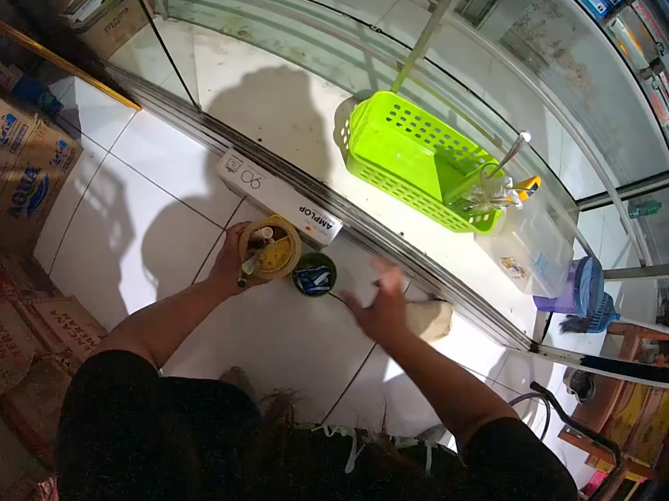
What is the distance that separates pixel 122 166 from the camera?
0.505m

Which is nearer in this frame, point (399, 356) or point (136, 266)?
point (399, 356)

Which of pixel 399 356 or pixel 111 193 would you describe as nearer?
pixel 399 356

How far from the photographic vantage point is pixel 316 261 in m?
0.504

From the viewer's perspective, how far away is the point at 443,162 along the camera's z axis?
485mm

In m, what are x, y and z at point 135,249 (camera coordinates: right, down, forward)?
(-0.437, 0.003, 0.507)

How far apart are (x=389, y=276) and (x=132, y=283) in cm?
53.6

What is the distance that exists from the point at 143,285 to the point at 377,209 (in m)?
0.506

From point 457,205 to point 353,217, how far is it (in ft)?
0.614

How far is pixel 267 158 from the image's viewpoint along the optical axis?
43.9 centimetres

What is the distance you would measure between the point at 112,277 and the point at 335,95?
0.626m

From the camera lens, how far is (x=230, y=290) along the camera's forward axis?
41.3cm

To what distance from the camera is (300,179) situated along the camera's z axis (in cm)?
44.3

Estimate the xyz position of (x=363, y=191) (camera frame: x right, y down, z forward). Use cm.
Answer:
(4.9, -9.8, 45.7)

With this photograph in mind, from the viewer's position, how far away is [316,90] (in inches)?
18.00

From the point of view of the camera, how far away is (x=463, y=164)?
460 mm

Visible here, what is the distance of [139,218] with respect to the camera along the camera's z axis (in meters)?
0.513

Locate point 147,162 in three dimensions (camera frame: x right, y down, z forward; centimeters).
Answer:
(-42.2, -19.9, 51.1)

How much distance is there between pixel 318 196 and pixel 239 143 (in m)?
0.166

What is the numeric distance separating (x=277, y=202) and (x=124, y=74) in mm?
470
